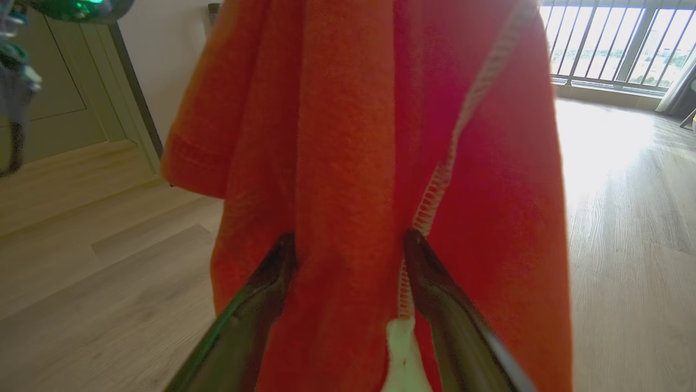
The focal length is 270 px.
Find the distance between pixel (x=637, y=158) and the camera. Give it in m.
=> 1.50 m
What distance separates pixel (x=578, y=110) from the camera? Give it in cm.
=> 246 cm
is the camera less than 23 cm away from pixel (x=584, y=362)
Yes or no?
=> No
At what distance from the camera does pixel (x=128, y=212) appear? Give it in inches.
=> 42 in
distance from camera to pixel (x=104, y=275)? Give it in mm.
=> 781 mm
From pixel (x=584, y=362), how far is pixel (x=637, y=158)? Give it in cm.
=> 161 cm
